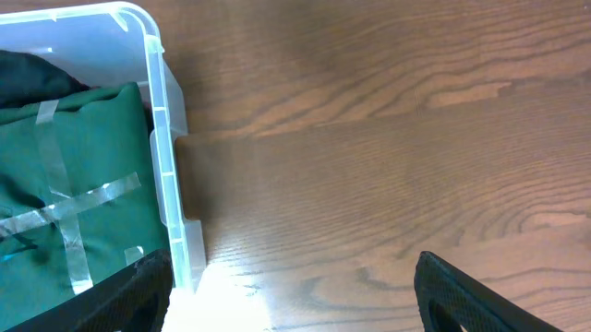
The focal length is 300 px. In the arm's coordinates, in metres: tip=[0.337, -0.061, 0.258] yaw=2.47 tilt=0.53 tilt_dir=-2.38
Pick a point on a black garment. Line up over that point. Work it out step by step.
Black garment: at (35, 82)
Going straight down, the gripper lands at: (276, 214)
Gap right in the image ≈ -0.215 m
Gap up in the image ≈ 0.121 m
Image right, in the arm's axes = (cos(yaw), sin(yaw)) = (cos(2.47), sin(2.47)) = (-0.783, 0.622)
Image up, in the arm's axes = (-sin(yaw), cos(yaw)) = (-0.622, -0.783)
Move = gap right × image right + gap up × image up = -0.215 × (-0.783, 0.622) + 0.121 × (-0.622, -0.783) = (0.093, -0.228) m
Goal = tip + move = (0.337, -0.061) + (0.093, -0.228) = (0.430, -0.289) m
Distance to move = √(0.093² + (-0.228)²) = 0.246 m
Lined up already (within 0.02 m)? 0.246 ≥ 0.02, so no
